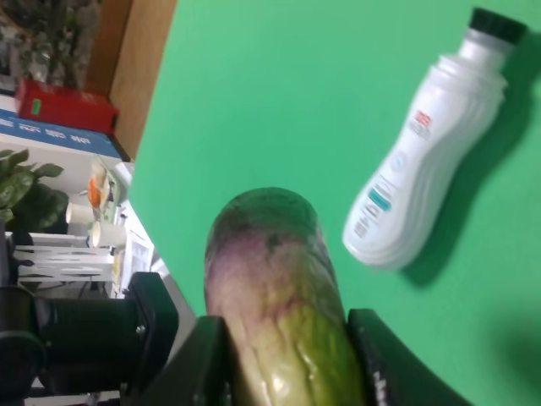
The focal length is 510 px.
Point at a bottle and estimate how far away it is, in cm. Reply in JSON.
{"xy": [455, 106], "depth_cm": 25.4}
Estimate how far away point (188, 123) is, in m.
0.595
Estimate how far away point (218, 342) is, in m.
0.104
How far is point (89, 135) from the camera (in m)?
2.763
